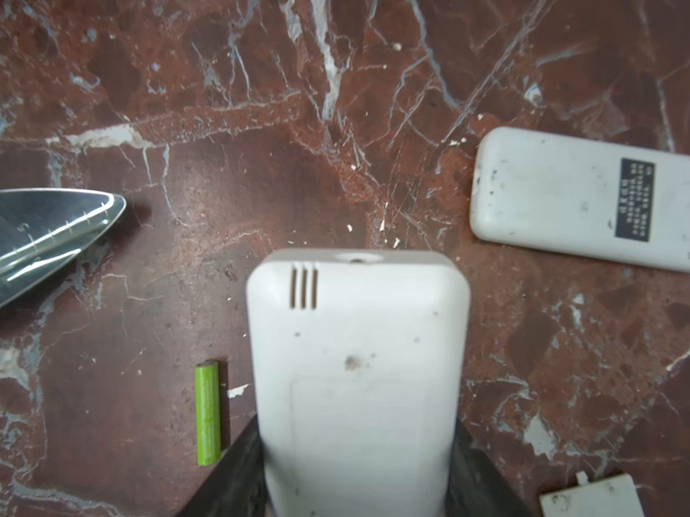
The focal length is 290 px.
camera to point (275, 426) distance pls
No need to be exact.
7 cm
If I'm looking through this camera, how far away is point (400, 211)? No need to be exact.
16 cm
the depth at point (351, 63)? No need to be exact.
16 cm
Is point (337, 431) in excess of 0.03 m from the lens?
yes
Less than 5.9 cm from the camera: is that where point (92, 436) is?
no
